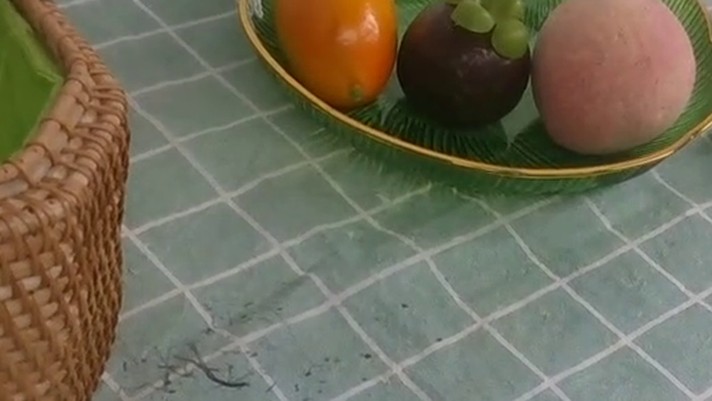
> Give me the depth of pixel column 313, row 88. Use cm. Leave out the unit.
62.2
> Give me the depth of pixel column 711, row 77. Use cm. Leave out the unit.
63.8
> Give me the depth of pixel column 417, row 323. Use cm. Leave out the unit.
53.6
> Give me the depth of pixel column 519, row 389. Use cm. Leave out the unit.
51.5
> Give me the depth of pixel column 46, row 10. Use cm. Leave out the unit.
42.9
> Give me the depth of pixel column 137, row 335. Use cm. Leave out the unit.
50.2
